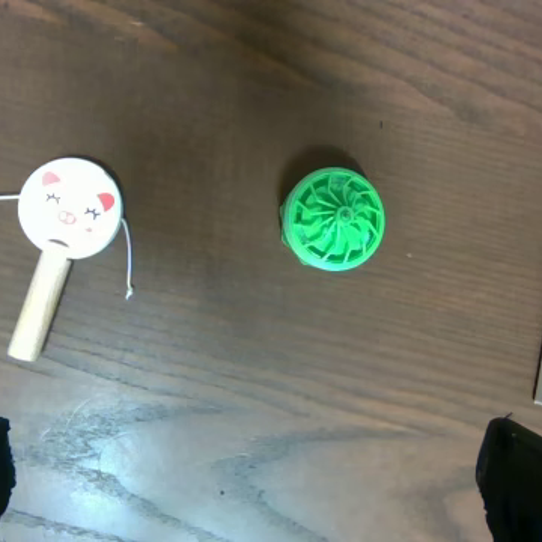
1. With a horizontal ruler's zero at the left edge of the photo, which has the smaller reading, the pale bare-wood handle or the green ribbed toy?
the pale bare-wood handle
2. If a robot misplaced the pale bare-wood handle onto the green ribbed toy's location, which direction in the image fixes it, left or right?
left
